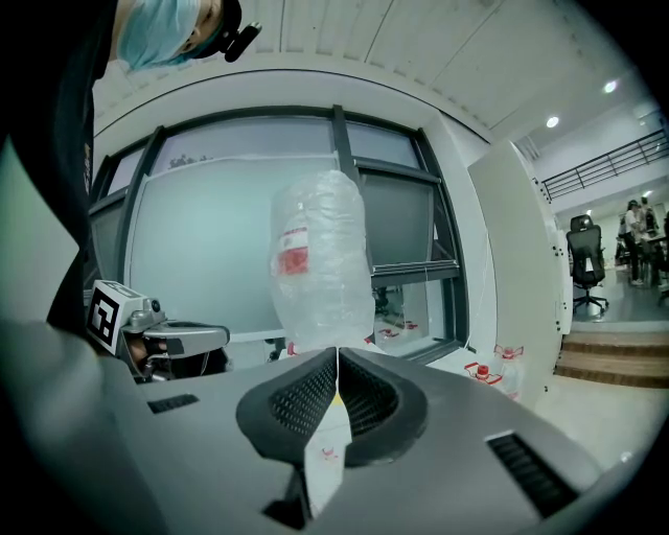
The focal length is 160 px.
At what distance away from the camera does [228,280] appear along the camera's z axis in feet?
2.701

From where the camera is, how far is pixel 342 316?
29.9 centimetres

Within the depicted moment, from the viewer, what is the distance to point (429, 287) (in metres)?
1.503

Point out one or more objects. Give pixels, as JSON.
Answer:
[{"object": "thin white packet", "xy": [326, 450]}]

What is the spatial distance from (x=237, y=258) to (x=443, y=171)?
72.91 inches

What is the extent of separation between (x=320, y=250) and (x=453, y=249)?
134.1 cm

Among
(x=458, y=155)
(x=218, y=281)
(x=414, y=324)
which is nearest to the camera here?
(x=218, y=281)

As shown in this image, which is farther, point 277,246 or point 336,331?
point 277,246

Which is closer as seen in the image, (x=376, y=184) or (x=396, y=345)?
(x=376, y=184)

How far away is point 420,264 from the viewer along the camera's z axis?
1049 mm

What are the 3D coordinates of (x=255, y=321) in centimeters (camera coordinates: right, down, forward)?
(-47.7, 30.4, 83.9)

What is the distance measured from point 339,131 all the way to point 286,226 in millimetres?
1229

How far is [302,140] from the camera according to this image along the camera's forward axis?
3.356ft

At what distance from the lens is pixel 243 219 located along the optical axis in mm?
874

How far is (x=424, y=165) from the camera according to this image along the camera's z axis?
1349mm

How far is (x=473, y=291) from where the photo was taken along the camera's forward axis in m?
1.047

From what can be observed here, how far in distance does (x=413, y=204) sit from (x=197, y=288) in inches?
67.93

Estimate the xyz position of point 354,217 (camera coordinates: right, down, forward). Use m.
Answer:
(0.042, -0.123, 0.365)
